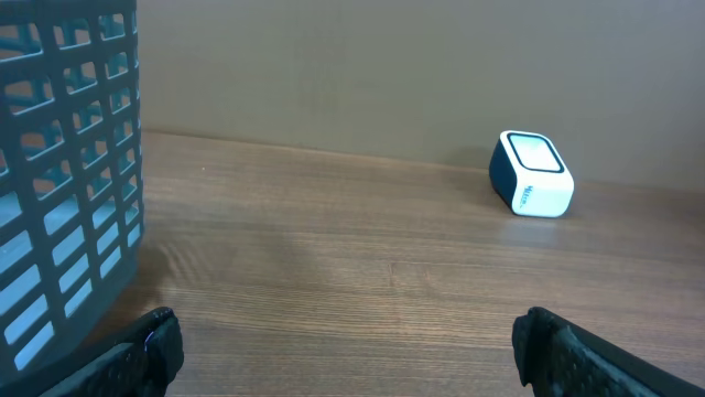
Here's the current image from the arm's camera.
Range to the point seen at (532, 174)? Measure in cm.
49.9 centimetres.
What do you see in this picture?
A wooden-looking surface against a plain pale wall holds a blue-grey plastic basket with a grid of holes on the left and a small white and dark blue rounded device on the right, with two black gripper fingers at the bottom edge.
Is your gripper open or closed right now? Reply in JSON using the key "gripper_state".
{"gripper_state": "open"}
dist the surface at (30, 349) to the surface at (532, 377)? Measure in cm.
25.9 centimetres.
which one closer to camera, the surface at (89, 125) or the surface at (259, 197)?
The surface at (89, 125).
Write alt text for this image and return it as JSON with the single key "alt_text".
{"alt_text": "View from a gripper over a brown wood-grain tabletop, with a perforated plastic basket at the left and a small white and navy gadget near the wall at the right."}
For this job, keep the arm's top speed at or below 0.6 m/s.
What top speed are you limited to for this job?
0.6 m/s
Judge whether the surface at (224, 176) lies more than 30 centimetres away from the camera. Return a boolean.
True
